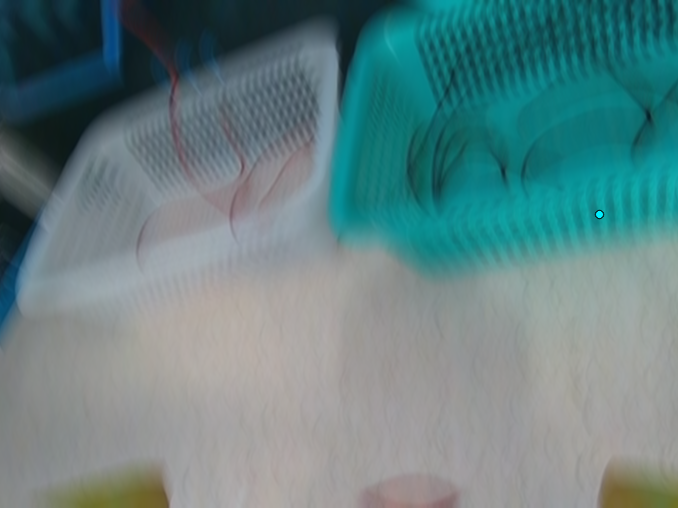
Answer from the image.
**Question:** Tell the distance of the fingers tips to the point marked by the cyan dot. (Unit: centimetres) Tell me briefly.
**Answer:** roughly 33.8 centimeters

